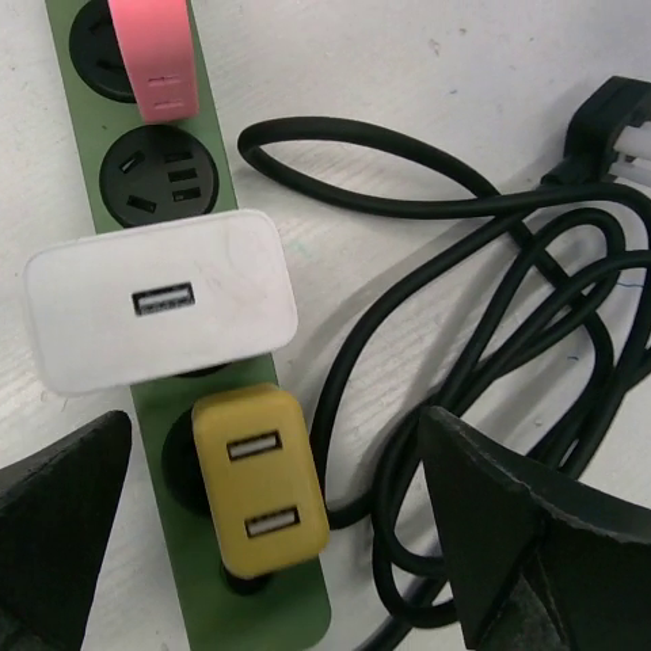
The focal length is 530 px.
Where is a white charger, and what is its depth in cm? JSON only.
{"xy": [132, 305], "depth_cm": 10.8}
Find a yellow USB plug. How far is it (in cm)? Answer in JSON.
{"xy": [250, 430], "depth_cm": 12.1}
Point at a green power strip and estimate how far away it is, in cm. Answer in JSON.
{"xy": [286, 617], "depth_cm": 16.4}
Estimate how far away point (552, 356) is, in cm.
21.7
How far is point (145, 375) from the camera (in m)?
0.108
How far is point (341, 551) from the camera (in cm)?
19.8
